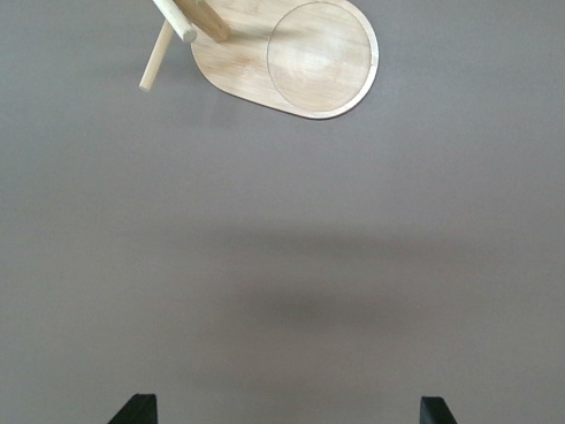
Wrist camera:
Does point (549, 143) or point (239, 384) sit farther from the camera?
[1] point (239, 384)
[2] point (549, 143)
[1] point (239, 384)
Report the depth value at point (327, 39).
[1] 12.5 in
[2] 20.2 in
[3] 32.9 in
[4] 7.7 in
[2] 20.2 in
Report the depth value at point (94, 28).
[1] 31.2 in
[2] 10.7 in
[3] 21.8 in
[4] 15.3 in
[3] 21.8 in
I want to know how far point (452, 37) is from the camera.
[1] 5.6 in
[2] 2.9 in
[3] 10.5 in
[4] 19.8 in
[4] 19.8 in
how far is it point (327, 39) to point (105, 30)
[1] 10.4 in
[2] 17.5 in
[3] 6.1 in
[1] 10.4 in
